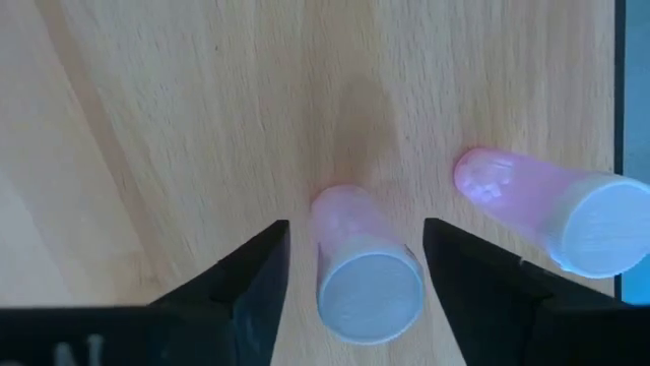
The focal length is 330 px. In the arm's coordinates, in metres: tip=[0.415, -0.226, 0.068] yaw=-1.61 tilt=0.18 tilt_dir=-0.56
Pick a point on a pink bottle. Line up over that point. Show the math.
Pink bottle: at (358, 258)
Going straight down, the gripper lands at: (356, 235)
Offset right in the picture ≈ -0.005 m
Offset up in the picture ≈ 0.007 m, after correcting for the viewing angle (in raw pixels, the point is below the landing spot)
Picture right, in the arm's axes = (cos(yaw), sin(yaw)) = (cos(-1.61), sin(-1.61)) = (-0.039, -0.999)
Picture up, in the arm's axes = (-sin(yaw), cos(yaw)) = (0.999, -0.039)
Move = offset right × picture right + offset up × picture up = -0.005 × (-0.039, -0.999) + 0.007 × (0.999, -0.039) = (0.007, 0.005) m
Goal = tip + move = (0.415, -0.226) + (0.007, 0.005) = (0.422, -0.221) m
Distance to move = √(0.007² + 0.005²) = 0.009 m
Lined up to begin with (within 0.02 m)? 0.009 < 0.02, so yes
